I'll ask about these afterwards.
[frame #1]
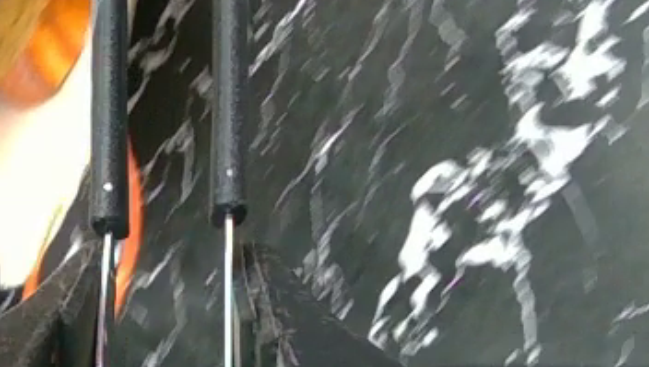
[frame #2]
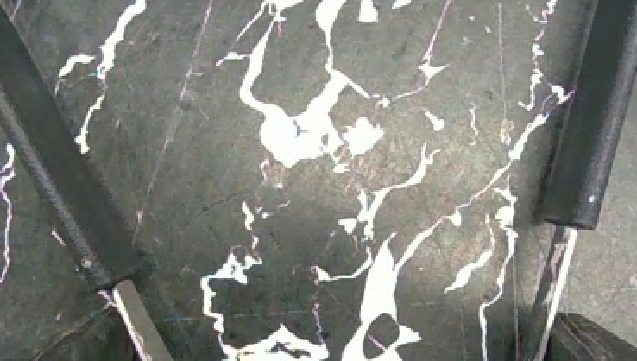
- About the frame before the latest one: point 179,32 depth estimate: 44 cm.
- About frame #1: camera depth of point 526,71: 35 cm.
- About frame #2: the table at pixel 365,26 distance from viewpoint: 16 cm.
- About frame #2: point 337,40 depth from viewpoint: 16 cm.
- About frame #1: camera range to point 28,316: 10 cm.
